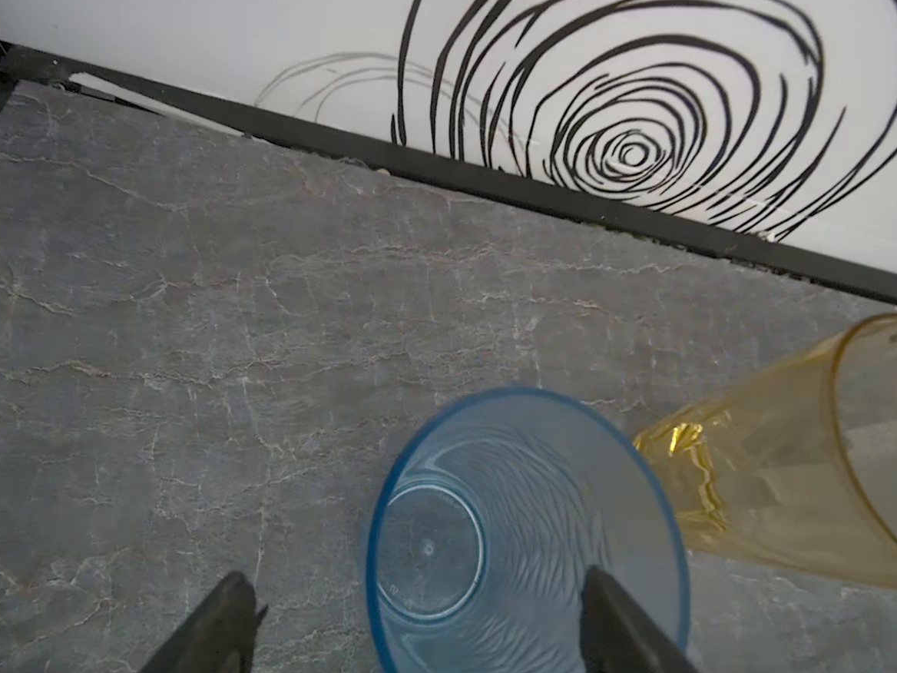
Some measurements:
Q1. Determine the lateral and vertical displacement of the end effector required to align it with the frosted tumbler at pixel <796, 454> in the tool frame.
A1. right: 5.0 inches, down: 1.2 inches

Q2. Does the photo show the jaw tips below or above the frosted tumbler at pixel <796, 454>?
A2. below

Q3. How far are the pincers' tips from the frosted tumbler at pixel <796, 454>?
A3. approximately 5.8 inches

